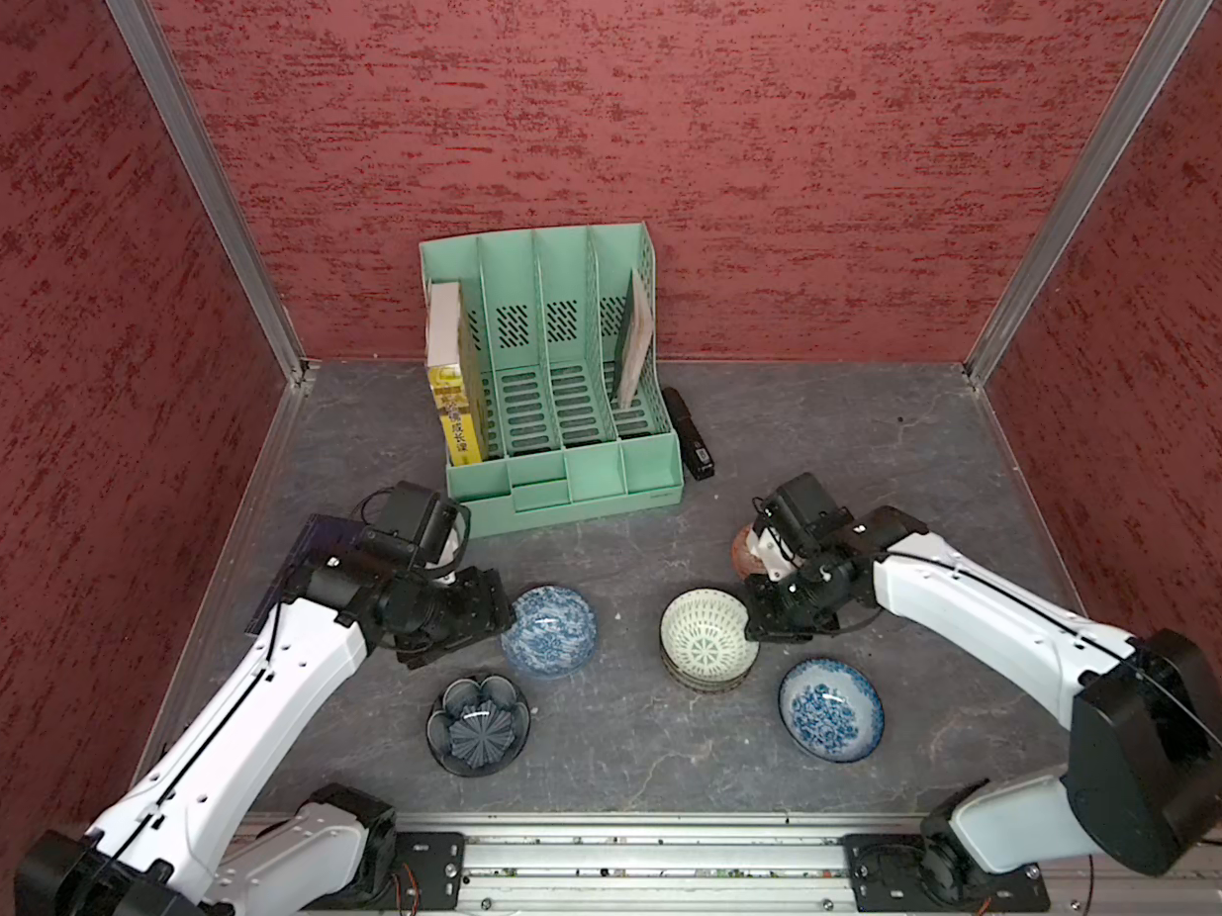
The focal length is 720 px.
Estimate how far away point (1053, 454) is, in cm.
107.9
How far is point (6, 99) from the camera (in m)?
0.669
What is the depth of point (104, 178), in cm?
79.8
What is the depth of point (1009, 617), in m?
0.512
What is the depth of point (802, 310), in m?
1.191
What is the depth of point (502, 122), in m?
0.935
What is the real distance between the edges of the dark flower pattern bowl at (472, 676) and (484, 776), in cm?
10.8
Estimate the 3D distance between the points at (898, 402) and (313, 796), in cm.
100.2
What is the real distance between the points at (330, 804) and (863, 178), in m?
0.982
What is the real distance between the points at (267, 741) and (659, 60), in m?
0.817
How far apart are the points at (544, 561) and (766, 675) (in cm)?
32.8
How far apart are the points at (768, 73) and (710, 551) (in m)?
0.623
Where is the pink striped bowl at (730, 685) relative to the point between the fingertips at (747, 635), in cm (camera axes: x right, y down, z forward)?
-2.5, 4.8, -3.0
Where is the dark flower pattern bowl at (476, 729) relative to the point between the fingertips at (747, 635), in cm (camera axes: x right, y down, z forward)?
-31.9, 10.7, -1.1
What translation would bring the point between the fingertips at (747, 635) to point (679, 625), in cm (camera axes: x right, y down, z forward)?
-7.9, -0.6, 2.3
